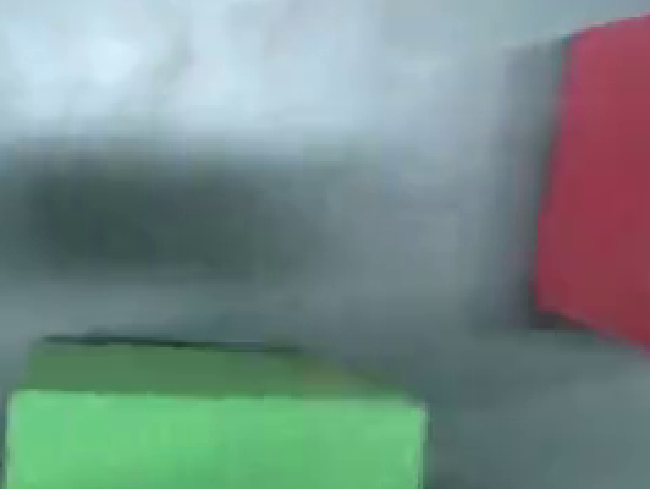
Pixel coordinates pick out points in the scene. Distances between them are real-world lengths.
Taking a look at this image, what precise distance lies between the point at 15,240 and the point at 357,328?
0.244ft

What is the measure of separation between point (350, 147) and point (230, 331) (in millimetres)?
46

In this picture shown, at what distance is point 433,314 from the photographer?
208 mm

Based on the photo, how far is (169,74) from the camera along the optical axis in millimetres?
193

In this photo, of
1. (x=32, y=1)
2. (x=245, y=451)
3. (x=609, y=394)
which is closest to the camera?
(x=245, y=451)

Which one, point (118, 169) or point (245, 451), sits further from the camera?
point (118, 169)

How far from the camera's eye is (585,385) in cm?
21.6

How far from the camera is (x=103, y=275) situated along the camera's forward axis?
0.195 meters

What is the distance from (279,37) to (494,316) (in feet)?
0.251

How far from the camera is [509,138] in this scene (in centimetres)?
20.7

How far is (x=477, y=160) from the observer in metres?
0.206

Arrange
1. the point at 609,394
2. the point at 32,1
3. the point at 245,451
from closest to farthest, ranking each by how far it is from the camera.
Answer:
the point at 245,451
the point at 32,1
the point at 609,394

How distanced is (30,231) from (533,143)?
0.109 meters

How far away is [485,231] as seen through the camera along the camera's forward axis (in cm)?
20.8

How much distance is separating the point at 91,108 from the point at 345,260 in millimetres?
62

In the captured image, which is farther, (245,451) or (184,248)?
(184,248)

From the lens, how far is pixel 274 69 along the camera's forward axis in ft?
0.647

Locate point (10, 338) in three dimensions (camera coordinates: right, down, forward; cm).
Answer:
(-6.5, 1.9, 19.3)

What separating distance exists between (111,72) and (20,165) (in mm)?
27

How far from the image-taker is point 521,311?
0.212 metres

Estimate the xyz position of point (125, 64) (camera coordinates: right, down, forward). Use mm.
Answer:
(-41, -37, 192)

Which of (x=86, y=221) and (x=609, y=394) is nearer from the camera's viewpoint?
(x=86, y=221)

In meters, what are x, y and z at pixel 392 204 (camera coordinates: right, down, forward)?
(0.014, -0.009, 0.204)
